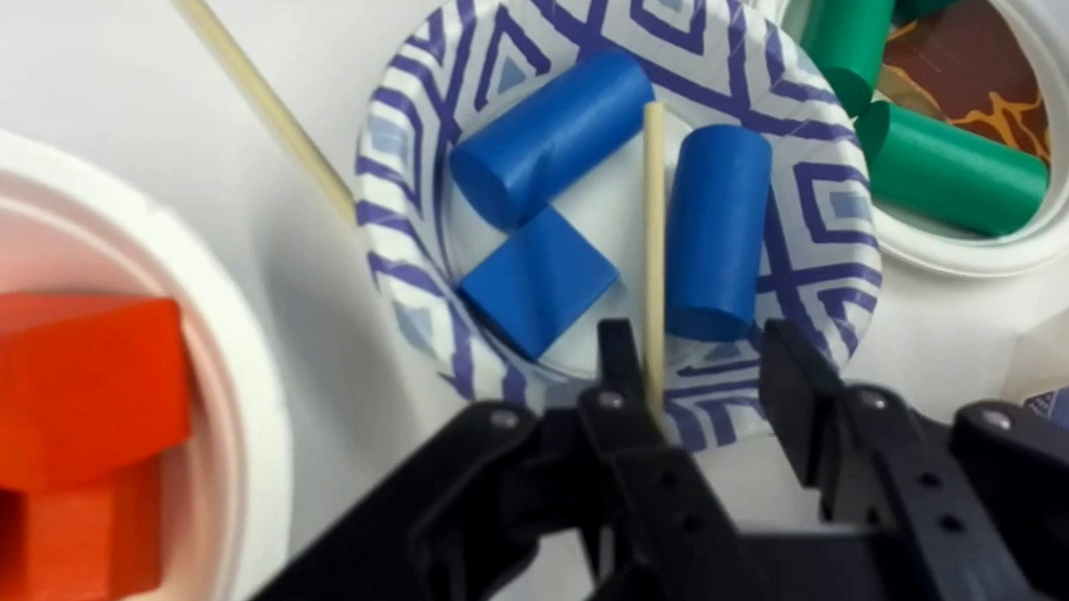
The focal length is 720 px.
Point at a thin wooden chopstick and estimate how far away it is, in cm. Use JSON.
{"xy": [257, 90], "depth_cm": 21.7}
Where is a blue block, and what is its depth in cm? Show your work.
Position in the image: (536, 284)
Opposite edges: (501, 246), (574, 320)
Apparent size = sqrt((574 - 501)**2 + (320 - 246)**2) = 104 px
True size ~ 2.9 cm
Distance from the camera = focal length * true size / apparent size = 720 * 2.9 / 104 = 20.1 cm
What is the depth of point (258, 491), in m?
0.130
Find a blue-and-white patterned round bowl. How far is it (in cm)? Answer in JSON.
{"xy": [549, 11], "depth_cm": 21.6}
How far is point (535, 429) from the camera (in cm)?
11.8
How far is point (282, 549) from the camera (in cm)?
13.0
